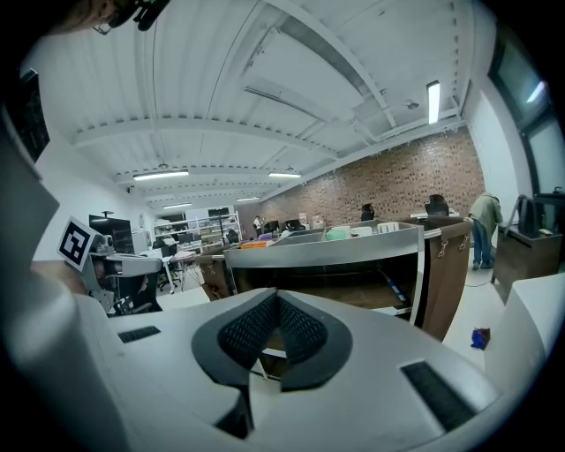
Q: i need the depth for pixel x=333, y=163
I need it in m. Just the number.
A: 3.61
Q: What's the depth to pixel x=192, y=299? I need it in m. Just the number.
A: 1.93
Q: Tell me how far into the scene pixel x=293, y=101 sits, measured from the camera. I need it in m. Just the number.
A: 1.37
